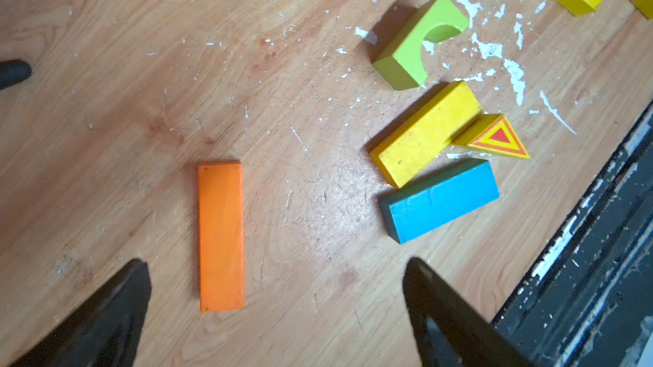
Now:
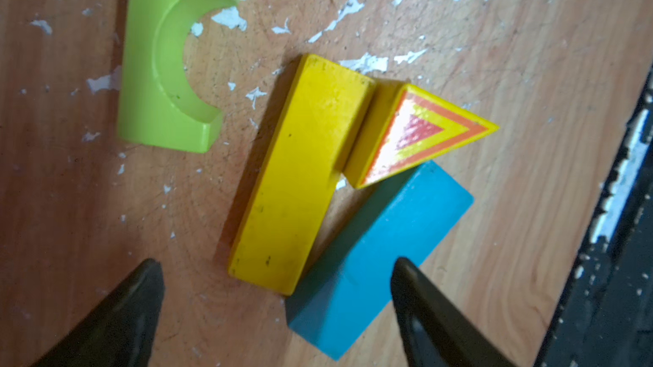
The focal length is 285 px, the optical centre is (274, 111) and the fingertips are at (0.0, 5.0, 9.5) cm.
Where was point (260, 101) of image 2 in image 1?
[421, 90]
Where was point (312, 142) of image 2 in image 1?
[447, 118]
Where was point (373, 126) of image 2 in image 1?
[478, 126]
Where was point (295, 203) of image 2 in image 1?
[426, 142]
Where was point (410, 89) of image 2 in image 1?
[505, 117]
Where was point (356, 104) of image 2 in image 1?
[471, 115]
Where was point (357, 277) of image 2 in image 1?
[432, 200]
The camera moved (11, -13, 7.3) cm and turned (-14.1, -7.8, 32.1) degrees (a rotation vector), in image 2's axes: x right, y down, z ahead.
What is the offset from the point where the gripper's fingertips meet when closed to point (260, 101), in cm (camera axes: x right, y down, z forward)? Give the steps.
In image 1: (421, 90)
Lens distortion: small
Corrected for the turn = (421, 90) rotated by (14.1, 7.8, -32.1) degrees = (427, -87)
Parallax in y = -87 - 101 = -188 px
Pixels from centre = -87 - 111 = -198 px
Depth = (focal length * move down - pixels from centre * move ahead) / parallax = (285 * (-13) - (-198) * 7.3) / (-188) = (-3705 - (-1445.4)) / (-188) = -2259.6 / (-188) = 12.0 cm
Right of the camera = (x - centre x) * depth / focal length = (260 - 274) * 12.0 / 285 = -0.6 cm
Down from the camera = (y - centre y) * depth / focal length = (101 - 111) * 12.0 / 285 = -0.4 cm
From the fingertips = (right, down, depth) - fingertips = (-0.6, -0.4, 12.0) - (0.0, 5.0, 9.5) = (-0.6, -5.4, 2.5) cm
Between the fingers? no
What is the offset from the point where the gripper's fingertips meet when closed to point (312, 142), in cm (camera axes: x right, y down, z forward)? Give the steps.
In image 1: (447, 118)
Lens distortion: small
Corrected for the turn = (447, 118) rotated by (14.1, 7.8, -32.1) degrees = (470, -76)
Parallax in y = -76 - 142 = -218 px
Pixels from centre = -76 - 111 = -187 px
Depth = (focal length * move down - pixels from centre * move ahead) / parallax = (285 * (-13) - (-187) * 7.3) / (-218) = (-3705 - (-1365.1)) / (-218) = -2339.9 / (-218) = 10.7 cm
Right of the camera = (x - centre x) * depth / focal length = (312 - 274) * 10.7 / 285 = 1.4 cm
Down from the camera = (y - centre y) * depth / focal length = (142 - 111) * 10.7 / 285 = 1.2 cm
From the fingertips = (right, down, depth) - fingertips = (1.4, 1.2, 10.7) - (0.0, 5.0, 9.5) = (1.4, -3.8, 1.2) cm
Between the fingers? no
